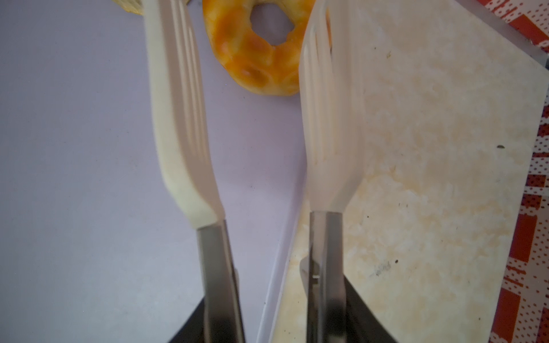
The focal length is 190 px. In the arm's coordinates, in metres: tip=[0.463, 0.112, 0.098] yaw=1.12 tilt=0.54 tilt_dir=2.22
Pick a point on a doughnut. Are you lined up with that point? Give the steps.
Doughnut: pixel (262, 66)
Going straight down, the gripper lands at: (253, 230)
Offset right in the image ≈ 0.003 m
Offset up in the image ≈ 0.123 m
Image right, in the arm's axes = (cos(yaw), sin(yaw)) = (cos(1.12), sin(1.12)) = (0.436, 0.900)
Image up, in the arm's axes = (-sin(yaw), cos(yaw)) = (-0.900, 0.436)
Move = offset right · image right + offset up · image up = 0.003 · (0.436, 0.900) + 0.123 · (-0.900, 0.436) = (-0.109, 0.056) m
New position = tip + move = (0.463, 0.112) + (-0.109, 0.056) = (0.354, 0.168) m
Length of the move = √((-0.109)² + 0.056²) = 0.123 m
Lined up (within 0.02 m)? 0.123 ≥ 0.02, so no
